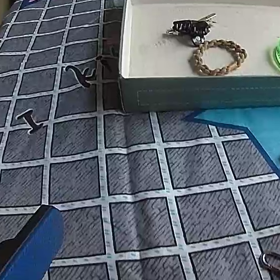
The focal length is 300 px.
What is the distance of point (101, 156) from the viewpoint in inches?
8.59

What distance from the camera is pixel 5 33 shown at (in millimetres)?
354

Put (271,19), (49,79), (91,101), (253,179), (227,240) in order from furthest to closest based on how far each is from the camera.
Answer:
(271,19) > (49,79) > (91,101) > (253,179) > (227,240)

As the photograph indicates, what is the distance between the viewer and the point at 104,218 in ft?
0.61

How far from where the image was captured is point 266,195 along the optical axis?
0.616 ft

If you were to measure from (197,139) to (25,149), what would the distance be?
5.34 inches

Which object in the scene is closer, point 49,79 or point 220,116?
point 220,116

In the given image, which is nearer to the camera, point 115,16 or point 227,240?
point 227,240

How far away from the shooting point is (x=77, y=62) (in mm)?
299

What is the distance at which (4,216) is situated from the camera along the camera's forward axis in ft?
0.64

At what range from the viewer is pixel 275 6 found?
0.37 metres

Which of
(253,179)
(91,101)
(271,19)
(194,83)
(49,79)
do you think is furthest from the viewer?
(271,19)

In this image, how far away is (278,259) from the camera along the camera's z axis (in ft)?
0.52

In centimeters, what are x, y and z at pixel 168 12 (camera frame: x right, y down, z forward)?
(3.3, -15.9, 35.6)

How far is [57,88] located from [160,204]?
15.4 cm

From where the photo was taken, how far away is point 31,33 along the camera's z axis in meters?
0.35

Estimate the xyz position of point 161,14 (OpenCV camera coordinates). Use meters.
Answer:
(0.023, -0.155, 0.352)

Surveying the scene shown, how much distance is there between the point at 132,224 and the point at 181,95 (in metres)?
0.10

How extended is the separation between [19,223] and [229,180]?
0.15m

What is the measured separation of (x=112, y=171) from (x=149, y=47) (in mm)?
153

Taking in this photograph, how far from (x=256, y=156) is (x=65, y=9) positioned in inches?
12.95

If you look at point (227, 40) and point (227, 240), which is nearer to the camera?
point (227, 240)

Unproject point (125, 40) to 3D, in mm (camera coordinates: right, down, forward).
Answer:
(-15, -94, 276)
